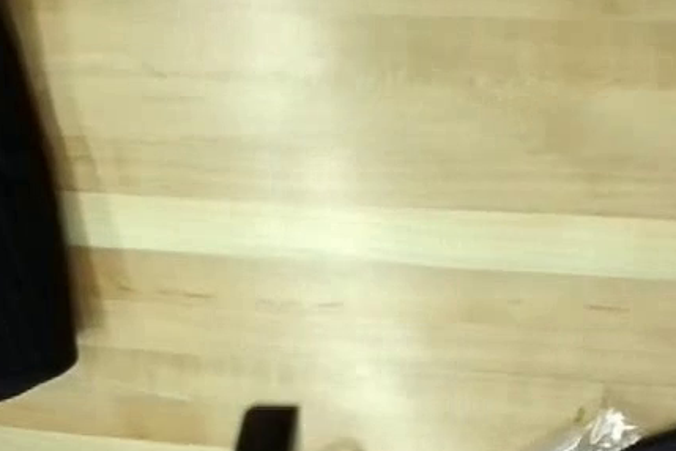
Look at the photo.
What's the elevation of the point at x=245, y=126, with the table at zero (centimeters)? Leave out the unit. 0.0
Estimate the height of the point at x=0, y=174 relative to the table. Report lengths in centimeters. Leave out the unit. 1.7
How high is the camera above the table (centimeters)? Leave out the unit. 42.2
